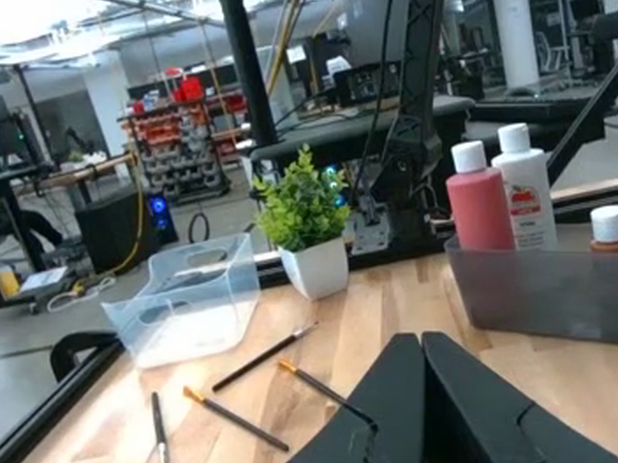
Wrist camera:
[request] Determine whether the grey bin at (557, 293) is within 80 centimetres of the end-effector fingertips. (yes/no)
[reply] Yes
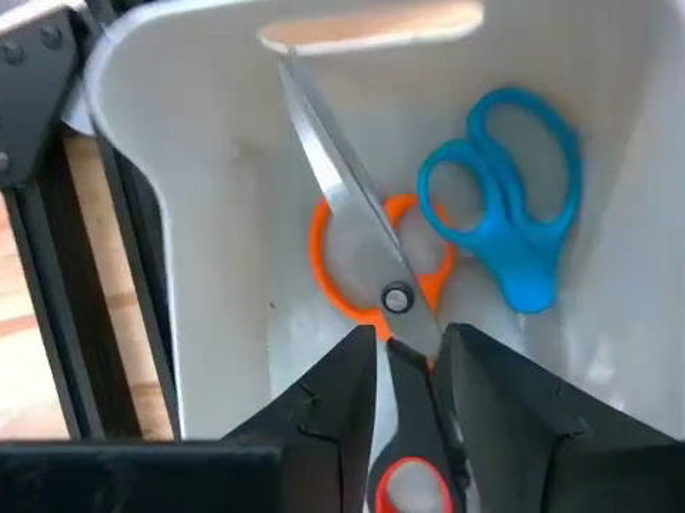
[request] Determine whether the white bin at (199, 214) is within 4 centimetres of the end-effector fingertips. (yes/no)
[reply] No
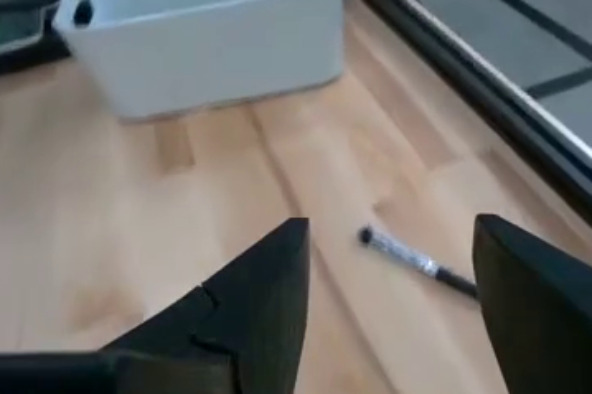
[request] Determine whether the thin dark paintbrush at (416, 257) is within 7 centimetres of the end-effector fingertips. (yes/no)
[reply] No
